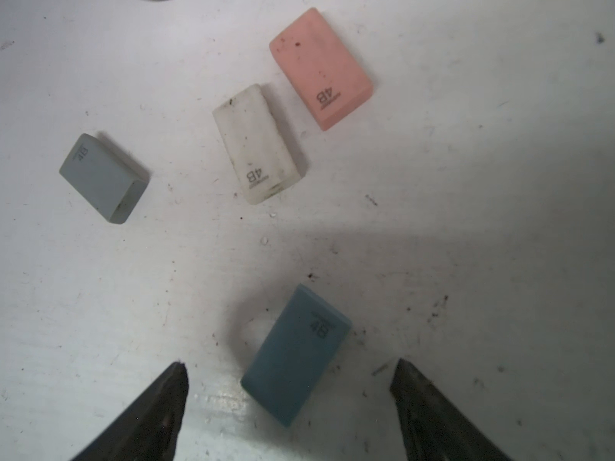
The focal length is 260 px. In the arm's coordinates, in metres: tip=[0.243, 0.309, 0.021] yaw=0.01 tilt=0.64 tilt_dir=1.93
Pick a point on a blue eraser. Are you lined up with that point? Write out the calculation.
Blue eraser: pixel (306, 335)
Going straight down, the gripper lands at: (293, 371)
Error right in the image ≈ 0.005 m
Error up in the image ≈ 0.013 m
Image right, in the arm's axes = (cos(yaw), sin(yaw)) = (cos(0.01), sin(0.01)) = (1.000, 0.010)
Image up, in the arm's axes = (-sin(yaw), cos(yaw)) = (-0.010, 1.000)
Move = error right × image right + error up × image up = 0.005 × (1.000, 0.010) + 0.013 × (-0.010, 1.000) = (0.005, 0.013) m
Target = tip + move = (0.243, 0.309) + (0.005, 0.013) = (0.248, 0.322) m
Length of the move = √(0.005² + 0.013²) = 0.014 m
Lined up (within 0.02 m)? 0.014 < 0.02, so yes
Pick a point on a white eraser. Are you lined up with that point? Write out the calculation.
White eraser: pixel (265, 168)
Going straight down, the gripper lands at: (293, 371)
Error right in the image ≈ -0.012 m
Error up in the image ≈ 0.074 m
Image right, in the arm's axes = (cos(yaw), sin(yaw)) = (cos(0.01), sin(0.01)) = (1.000, 0.010)
Image up, in the arm's axes = (-sin(yaw), cos(yaw)) = (-0.010, 1.000)
Move = error right × image right + error up × image up = -0.012 × (1.000, 0.010) + 0.074 × (-0.010, 1.000) = (-0.013, 0.074) m
Target = tip + move = (0.243, 0.309) + (-0.013, 0.074) = (0.230, 0.383) m
Length of the move = √((-0.013)² + 0.074²) = 0.075 m
Lined up (within 0.02 m)? 0.075 ≥ 0.02, so no
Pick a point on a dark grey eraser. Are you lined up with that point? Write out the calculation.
Dark grey eraser: pixel (99, 175)
Going straight down, the gripper lands at: (293, 371)
Error right in the image ≈ -0.099 m
Error up in the image ≈ 0.078 m
Image right, in the arm's axes = (cos(yaw), sin(yaw)) = (cos(0.01), sin(0.01)) = (1.000, 0.010)
Image up, in the arm's axes = (-sin(yaw), cos(yaw)) = (-0.010, 1.000)
Move = error right × image right + error up × image up = -0.099 × (1.000, 0.010) + 0.078 × (-0.010, 1.000) = (-0.100, 0.077) m
Target = tip + move = (0.243, 0.309) + (-0.100, 0.077) = (0.143, 0.386) m
Length of the move = √((-0.100)² + 0.077²) = 0.126 m
Lined up (within 0.02 m)? 0.126 ≥ 0.02, so no
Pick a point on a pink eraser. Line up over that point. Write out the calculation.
Pink eraser: pixel (329, 80)
Going straight down, the gripper lands at: (293, 371)
Error right in the image ≈ 0.015 m
Error up in the image ≈ 0.107 m
Image right, in the arm's axes = (cos(yaw), sin(yaw)) = (cos(0.01), sin(0.01)) = (1.000, 0.010)
Image up, in the arm's axes = (-sin(yaw), cos(yaw)) = (-0.010, 1.000)
Move = error right × image right + error up × image up = 0.015 × (1.000, 0.010) + 0.107 × (-0.010, 1.000) = (0.014, 0.107) m
Target = tip + move = (0.243, 0.309) + (0.014, 0.107) = (0.257, 0.416) m
Length of the move = √(0.014² + 0.107²) = 0.108 m
Already lined up (within 0.02 m)? 0.108 ≥ 0.02, so no
